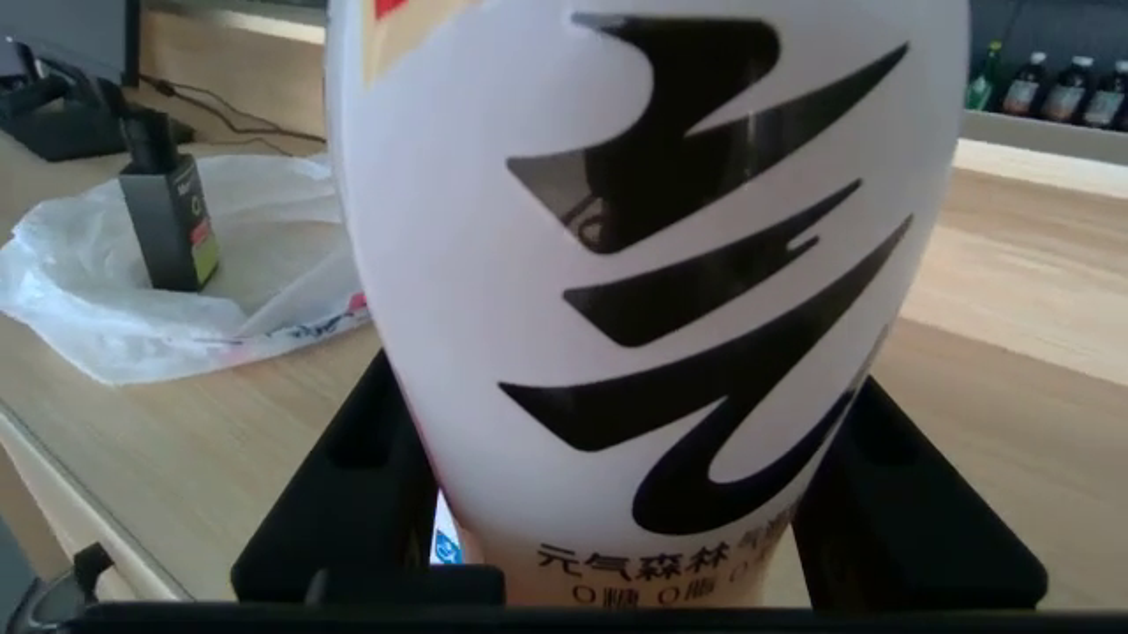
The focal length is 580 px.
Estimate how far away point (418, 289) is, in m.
0.062
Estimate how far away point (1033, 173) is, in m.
0.321
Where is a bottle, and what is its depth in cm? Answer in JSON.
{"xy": [653, 300], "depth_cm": 5.7}
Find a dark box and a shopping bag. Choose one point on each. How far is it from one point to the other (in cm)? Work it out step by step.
Dark box: at (168, 221), depth: about 43.5 cm
Shopping bag: at (104, 310), depth: about 35.3 cm
Difference across the image: about 7.1 cm
Depth difference = 43.5 - 35.3 = 8.2 cm
Total distance = sqrt(difference across the image^2 + depth difference^2) = sqrt(7.1^2 + 8.2^2) = 10.8 cm
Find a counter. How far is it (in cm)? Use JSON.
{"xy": [1023, 354], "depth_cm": 48.0}
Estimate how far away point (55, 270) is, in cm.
35.8
